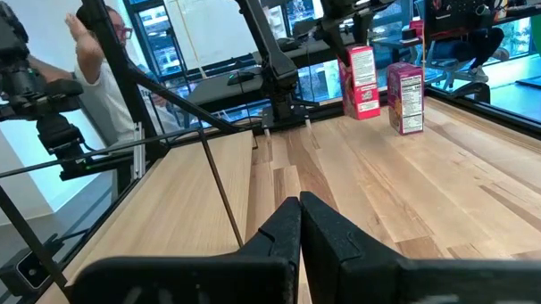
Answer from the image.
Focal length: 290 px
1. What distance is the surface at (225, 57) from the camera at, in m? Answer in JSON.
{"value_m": 3.37}
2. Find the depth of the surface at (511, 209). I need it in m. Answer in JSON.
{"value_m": 0.32}
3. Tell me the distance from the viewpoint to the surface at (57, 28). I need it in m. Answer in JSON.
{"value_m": 2.74}
